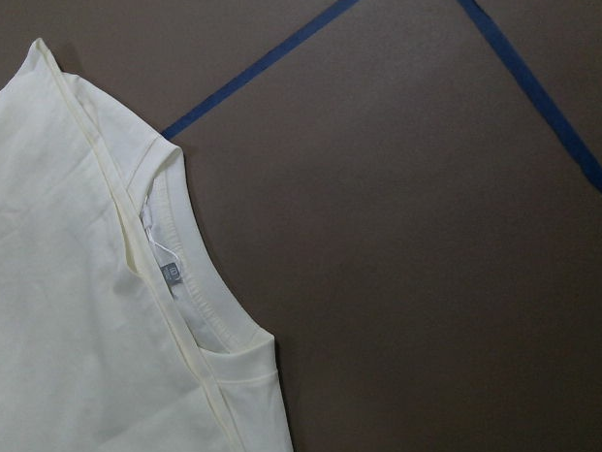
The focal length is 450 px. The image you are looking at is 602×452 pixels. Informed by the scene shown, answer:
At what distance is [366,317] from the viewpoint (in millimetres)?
293

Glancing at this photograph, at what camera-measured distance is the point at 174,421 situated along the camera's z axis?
33.1cm

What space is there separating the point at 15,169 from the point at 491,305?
0.424 metres

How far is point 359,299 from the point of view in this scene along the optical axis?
29.6 cm

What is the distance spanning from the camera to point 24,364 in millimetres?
384

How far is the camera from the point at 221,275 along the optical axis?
0.332 meters

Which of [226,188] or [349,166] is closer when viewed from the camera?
[349,166]

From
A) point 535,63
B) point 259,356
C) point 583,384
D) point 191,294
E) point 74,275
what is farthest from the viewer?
point 74,275

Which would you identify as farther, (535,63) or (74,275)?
(74,275)

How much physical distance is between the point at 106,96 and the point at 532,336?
37.5 cm

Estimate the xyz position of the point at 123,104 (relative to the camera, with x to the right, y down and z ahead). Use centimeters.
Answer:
(-15.2, -10.4, 38.2)

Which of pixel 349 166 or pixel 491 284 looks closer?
pixel 491 284

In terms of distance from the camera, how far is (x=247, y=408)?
0.313 meters

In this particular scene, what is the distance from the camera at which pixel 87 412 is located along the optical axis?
0.357 metres

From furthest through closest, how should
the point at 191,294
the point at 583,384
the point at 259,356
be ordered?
1. the point at 191,294
2. the point at 259,356
3. the point at 583,384

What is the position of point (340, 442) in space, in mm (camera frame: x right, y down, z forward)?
(26, 140, 291)

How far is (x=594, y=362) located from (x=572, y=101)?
15.0 centimetres

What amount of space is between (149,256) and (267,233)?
99 millimetres

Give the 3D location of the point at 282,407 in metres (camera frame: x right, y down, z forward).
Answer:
(-0.013, 0.124, 0.306)

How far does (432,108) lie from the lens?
11.50 inches

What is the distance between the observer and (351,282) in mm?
298

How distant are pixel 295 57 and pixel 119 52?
0.548 feet

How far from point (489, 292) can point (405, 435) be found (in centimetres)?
10.2
